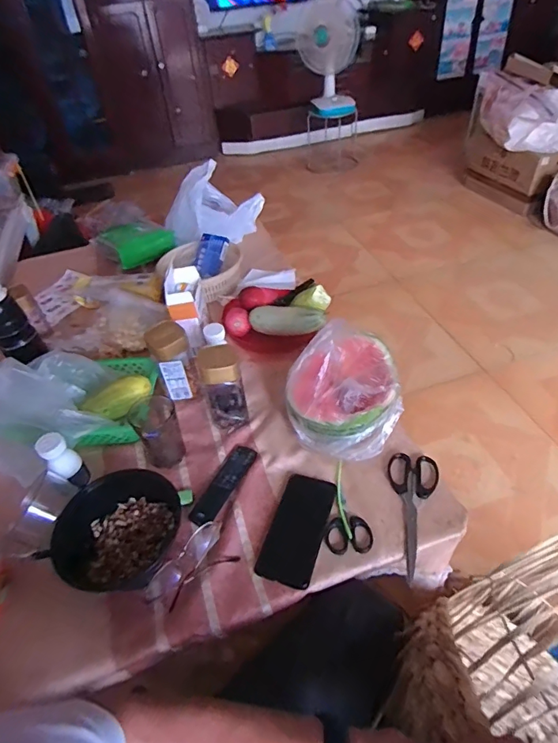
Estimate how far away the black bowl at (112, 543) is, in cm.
61.9
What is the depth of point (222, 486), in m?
0.684
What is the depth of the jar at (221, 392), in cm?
75.8
